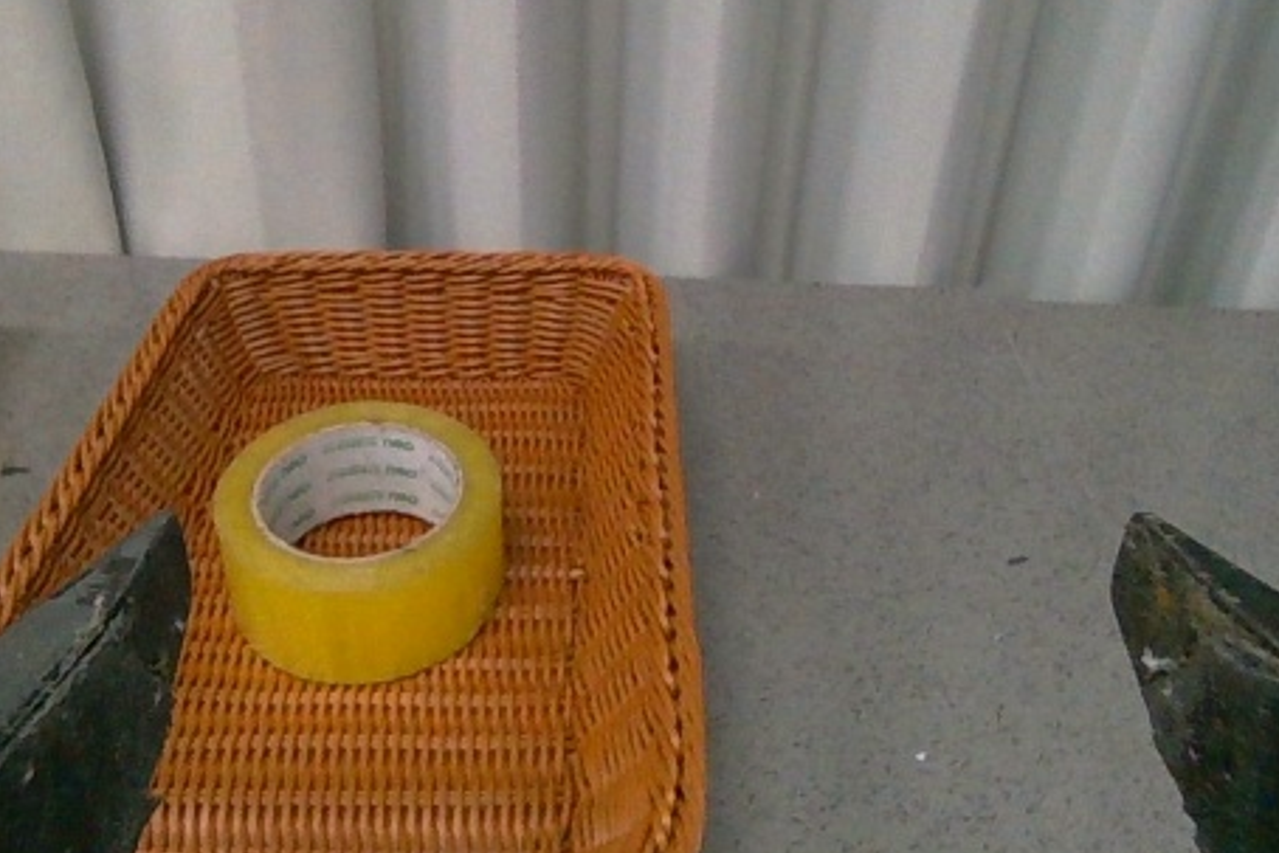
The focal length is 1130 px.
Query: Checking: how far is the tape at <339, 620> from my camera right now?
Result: 39.6 centimetres
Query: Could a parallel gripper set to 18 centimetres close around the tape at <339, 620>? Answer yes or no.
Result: yes
